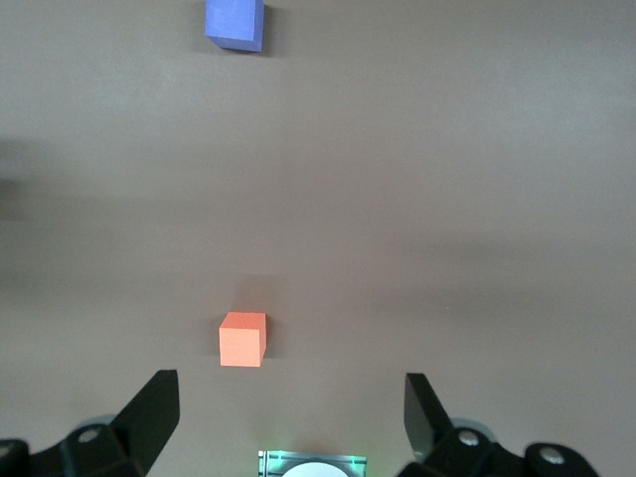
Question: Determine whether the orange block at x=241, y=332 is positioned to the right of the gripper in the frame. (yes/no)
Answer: no

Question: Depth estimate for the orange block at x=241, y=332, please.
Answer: 573 mm

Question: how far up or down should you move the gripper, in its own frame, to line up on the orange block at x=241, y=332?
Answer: 125 mm down

